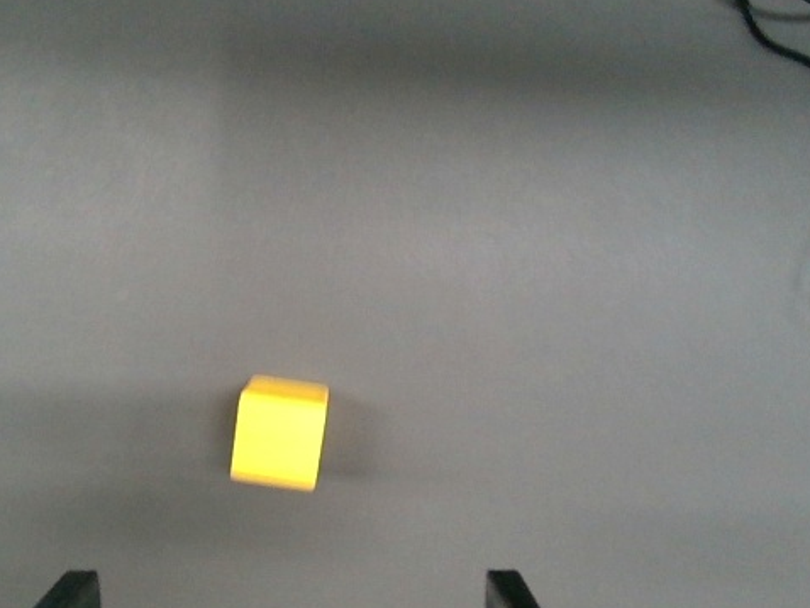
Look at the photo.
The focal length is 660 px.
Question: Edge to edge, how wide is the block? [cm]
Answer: 5.1

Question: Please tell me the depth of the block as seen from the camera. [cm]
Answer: 38.1

